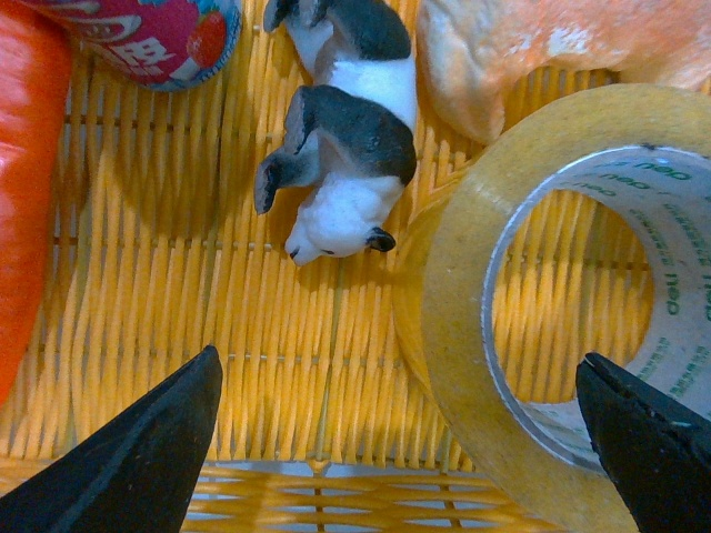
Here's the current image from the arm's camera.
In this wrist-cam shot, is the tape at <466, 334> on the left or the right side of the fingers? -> The answer is right.
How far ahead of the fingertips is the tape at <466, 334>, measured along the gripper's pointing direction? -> Approximately 0.5 centimeters.
